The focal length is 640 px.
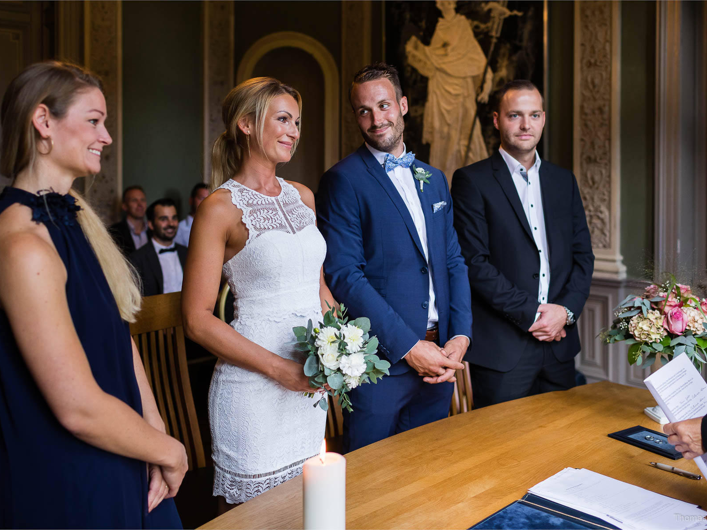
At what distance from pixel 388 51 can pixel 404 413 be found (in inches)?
189

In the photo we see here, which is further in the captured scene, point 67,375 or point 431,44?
point 431,44

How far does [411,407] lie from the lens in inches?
92.5

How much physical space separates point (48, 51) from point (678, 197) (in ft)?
18.8

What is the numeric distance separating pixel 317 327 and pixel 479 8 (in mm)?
4440

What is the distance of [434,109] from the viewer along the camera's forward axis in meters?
5.91

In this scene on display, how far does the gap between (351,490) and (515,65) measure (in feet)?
14.9

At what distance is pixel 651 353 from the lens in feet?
6.51

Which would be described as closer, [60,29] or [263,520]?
[263,520]

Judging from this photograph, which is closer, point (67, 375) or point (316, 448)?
point (67, 375)

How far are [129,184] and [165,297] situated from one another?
4.95 meters

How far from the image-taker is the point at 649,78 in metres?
4.43

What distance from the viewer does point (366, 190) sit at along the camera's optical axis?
2.33 metres

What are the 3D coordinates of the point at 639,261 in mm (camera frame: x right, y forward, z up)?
(1993, 4516, 26)

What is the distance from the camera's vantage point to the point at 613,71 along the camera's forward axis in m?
4.55

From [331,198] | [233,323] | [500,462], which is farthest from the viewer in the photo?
[331,198]

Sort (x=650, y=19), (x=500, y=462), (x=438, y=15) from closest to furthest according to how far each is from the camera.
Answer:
(x=500, y=462) → (x=650, y=19) → (x=438, y=15)

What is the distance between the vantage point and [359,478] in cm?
150

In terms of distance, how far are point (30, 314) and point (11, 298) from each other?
4 cm

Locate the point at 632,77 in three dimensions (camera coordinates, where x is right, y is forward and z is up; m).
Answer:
(1.94, 4.51, 1.31)

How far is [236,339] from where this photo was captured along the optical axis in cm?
182

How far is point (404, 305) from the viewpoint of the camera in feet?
7.60

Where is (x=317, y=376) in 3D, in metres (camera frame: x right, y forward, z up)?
(-0.09, 1.68, -0.29)
